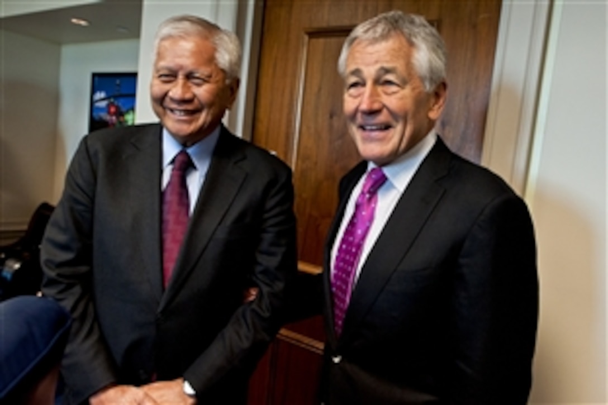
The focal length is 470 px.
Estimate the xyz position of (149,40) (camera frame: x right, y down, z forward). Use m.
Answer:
(-0.70, -0.74, 2.16)

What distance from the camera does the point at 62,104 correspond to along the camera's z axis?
12.5 feet

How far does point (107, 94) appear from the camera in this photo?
11.2ft

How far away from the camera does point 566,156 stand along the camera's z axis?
1328 mm

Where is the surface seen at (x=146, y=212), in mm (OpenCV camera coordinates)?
(-375, 24, 1125)

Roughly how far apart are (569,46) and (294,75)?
0.98m

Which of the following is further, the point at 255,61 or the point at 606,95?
the point at 255,61

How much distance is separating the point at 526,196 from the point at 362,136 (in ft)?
2.01

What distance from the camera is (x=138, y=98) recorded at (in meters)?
2.21

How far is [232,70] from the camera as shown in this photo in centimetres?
118

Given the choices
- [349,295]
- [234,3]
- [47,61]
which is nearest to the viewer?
[349,295]

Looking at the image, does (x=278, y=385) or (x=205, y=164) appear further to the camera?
(x=278, y=385)

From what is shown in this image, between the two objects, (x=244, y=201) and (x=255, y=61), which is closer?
(x=244, y=201)

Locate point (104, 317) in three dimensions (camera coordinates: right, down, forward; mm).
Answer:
(-485, 279, 1150)

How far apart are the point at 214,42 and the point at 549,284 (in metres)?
1.13

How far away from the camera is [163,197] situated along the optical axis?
3.84 feet

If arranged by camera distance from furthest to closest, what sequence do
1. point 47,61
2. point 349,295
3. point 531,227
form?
point 47,61, point 349,295, point 531,227

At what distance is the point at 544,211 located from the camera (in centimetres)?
137

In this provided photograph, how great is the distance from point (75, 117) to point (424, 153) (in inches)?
133

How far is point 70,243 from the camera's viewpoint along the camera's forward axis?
1.12 meters

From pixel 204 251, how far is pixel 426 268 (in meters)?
0.51

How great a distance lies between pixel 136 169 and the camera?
3.84 ft

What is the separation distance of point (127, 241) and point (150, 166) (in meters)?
0.19
